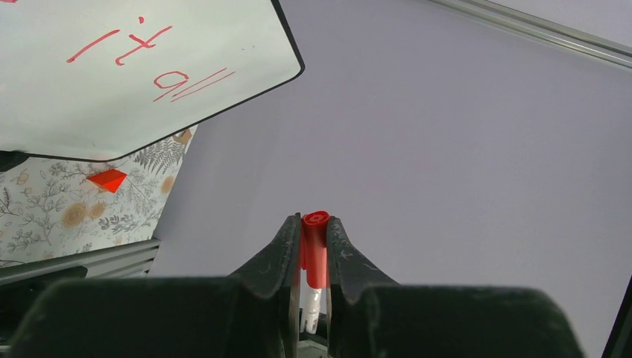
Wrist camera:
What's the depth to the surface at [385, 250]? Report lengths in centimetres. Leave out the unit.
69.6
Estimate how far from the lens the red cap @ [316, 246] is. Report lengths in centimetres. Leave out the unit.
12.8
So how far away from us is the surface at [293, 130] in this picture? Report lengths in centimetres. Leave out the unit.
71.9
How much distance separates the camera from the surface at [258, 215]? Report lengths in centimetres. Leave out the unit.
71.9
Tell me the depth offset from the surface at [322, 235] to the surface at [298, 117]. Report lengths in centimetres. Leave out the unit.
59.3
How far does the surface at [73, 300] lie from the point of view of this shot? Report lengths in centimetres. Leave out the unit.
3.3
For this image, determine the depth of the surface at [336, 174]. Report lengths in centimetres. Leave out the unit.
70.9
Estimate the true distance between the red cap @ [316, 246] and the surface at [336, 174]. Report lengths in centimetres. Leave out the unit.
58.5
